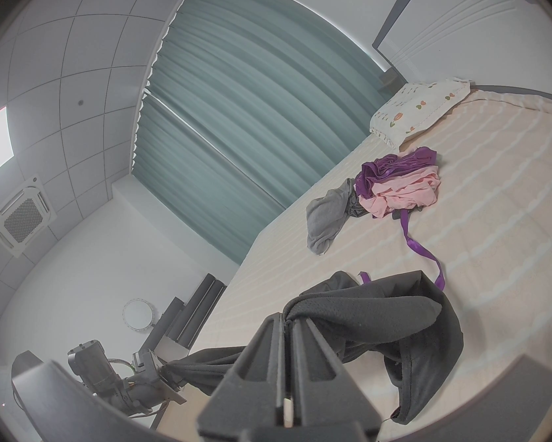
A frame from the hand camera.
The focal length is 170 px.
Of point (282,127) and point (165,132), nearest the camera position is point (282,127).
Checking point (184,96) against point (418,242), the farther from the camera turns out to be point (184,96).
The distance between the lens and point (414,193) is 0.32 metres.
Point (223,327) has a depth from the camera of 0.83 metres.
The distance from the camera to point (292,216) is 1.29 metres.
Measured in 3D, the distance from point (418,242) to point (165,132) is 2.75 metres.
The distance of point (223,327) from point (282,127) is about 1.70 metres.
